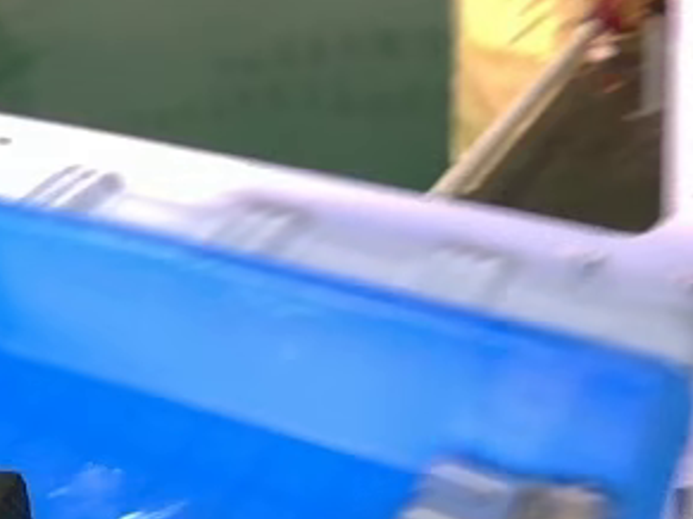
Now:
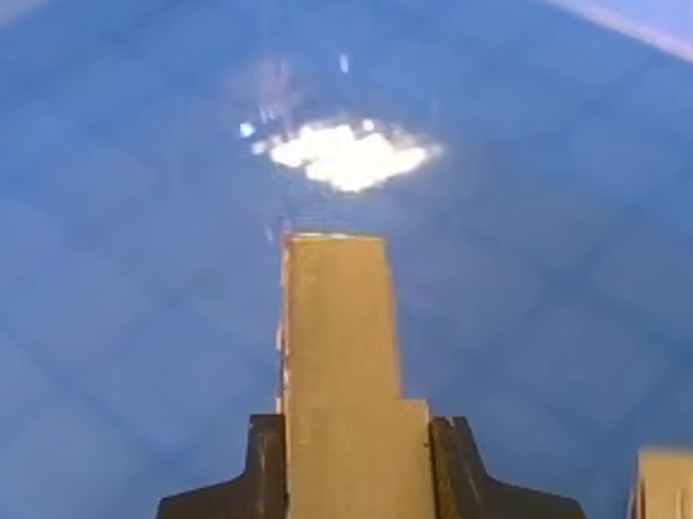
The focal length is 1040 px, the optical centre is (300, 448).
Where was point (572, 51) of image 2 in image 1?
[153, 424]
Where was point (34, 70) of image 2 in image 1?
out of view
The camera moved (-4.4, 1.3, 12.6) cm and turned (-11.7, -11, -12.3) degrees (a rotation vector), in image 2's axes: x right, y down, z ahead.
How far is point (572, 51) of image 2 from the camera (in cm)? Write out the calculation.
Same point in image 1: (153, 424)
Lens distortion: small
With the camera's turn undone = (153, 424) rotated by (11.7, 11, 12.3) degrees = (383, 199)
Parallax in x = 383 − 572 = -189 px
Pixels from centre = 383 − 300 = 83 px
Depth = (focal length × move right − pixels from centre × move ahead) / parallax = (1040 × (-4.4) − 83 × 12.6) / (-189) = (-4576 − 1045.8) / (-189) = -5621.8 / (-189) = 29.7 cm
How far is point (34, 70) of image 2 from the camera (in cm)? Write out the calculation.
Same point in image 1: out of view, so can't triangulate
Depth by eye ≈ 30.2 cm
